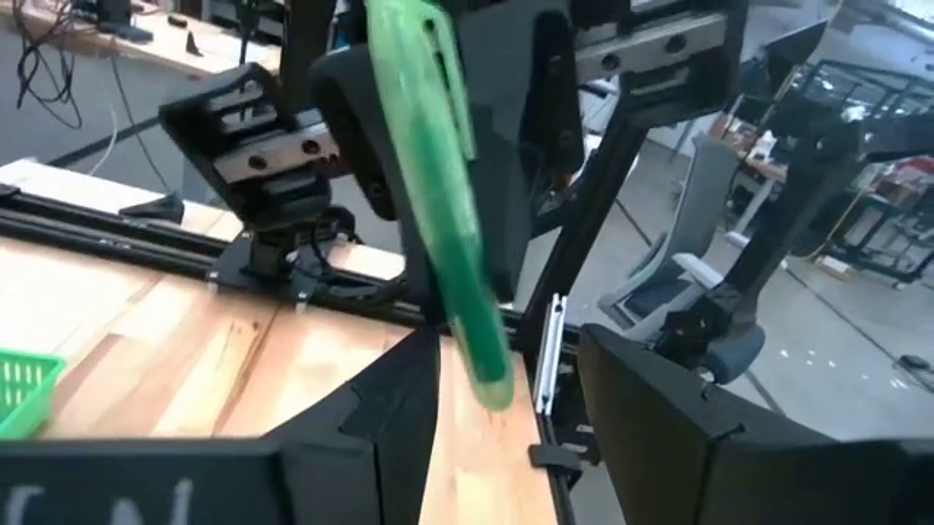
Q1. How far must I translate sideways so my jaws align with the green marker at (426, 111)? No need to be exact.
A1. left by 2 cm

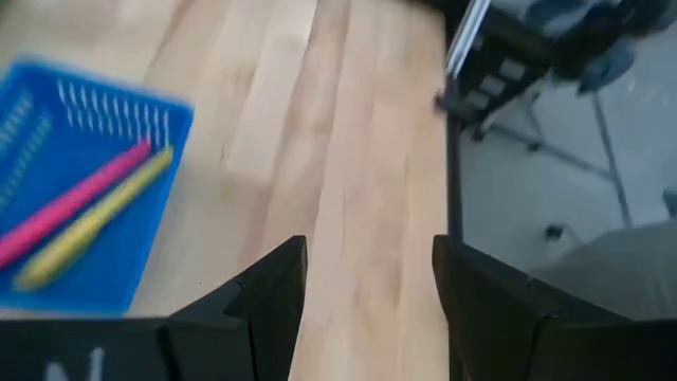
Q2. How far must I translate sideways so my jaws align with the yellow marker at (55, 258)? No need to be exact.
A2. left by 20 cm

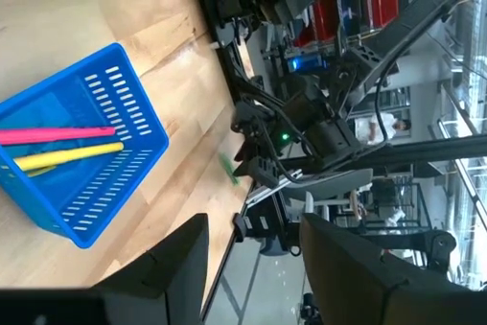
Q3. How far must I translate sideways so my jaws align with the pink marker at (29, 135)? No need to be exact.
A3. left by 17 cm

